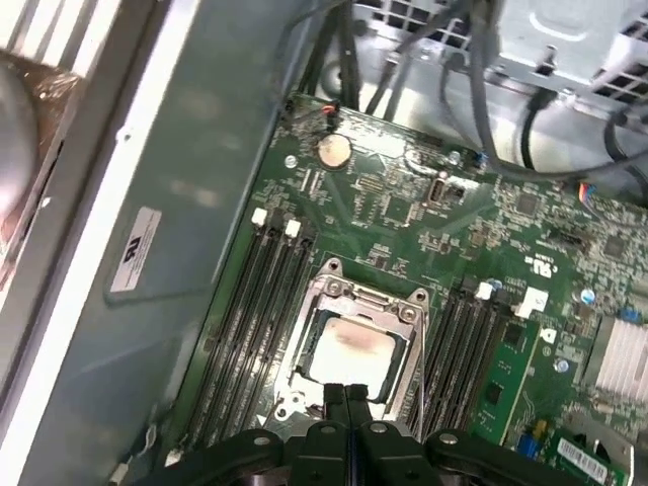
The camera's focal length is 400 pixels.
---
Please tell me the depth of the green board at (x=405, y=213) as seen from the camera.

~24.6 cm

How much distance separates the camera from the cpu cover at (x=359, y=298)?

~23.8 cm

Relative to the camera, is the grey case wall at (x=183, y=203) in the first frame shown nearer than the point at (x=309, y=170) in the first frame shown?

yes

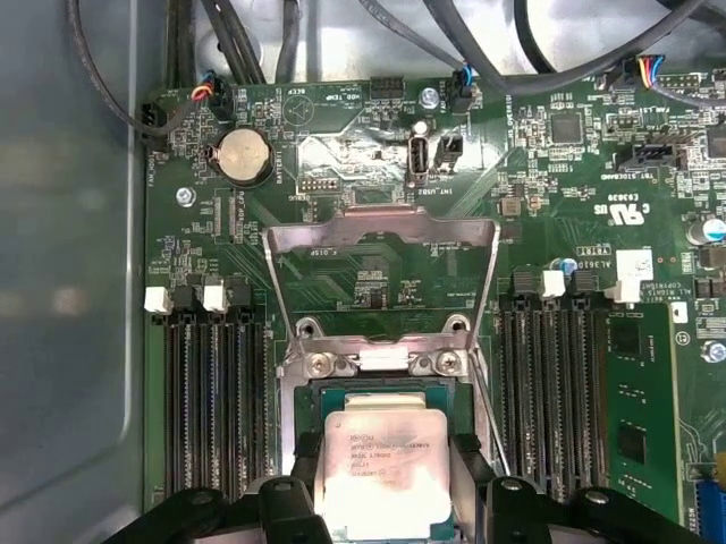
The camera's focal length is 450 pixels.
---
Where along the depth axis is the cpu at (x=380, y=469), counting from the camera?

~15.3 cm

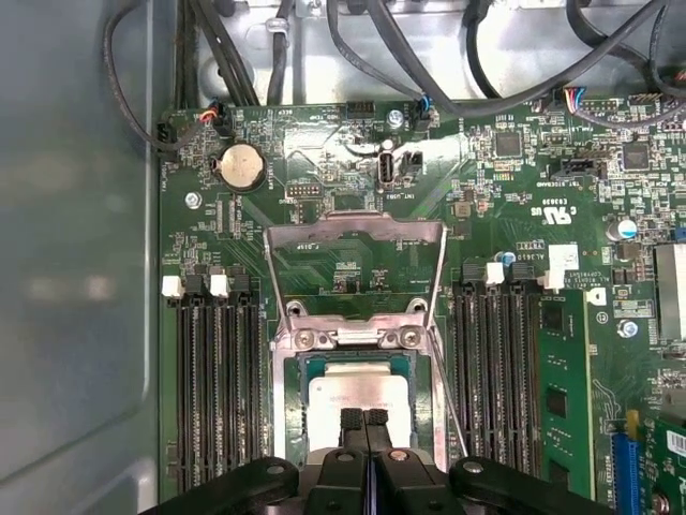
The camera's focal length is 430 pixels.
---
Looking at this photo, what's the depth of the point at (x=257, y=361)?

~19.0 cm

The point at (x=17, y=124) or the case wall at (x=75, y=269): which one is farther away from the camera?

the case wall at (x=75, y=269)

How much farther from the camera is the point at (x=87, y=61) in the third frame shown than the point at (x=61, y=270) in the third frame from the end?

5.1 cm

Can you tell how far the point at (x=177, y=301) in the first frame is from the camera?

~19.4 cm

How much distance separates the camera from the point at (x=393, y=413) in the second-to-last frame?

~15.7 cm

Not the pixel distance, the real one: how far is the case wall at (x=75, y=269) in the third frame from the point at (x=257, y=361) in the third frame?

~8.3 cm

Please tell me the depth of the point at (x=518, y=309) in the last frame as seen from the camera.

~18.6 cm

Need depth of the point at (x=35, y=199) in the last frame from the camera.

~12.4 cm

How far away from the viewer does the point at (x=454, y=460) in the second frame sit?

~14.2 cm

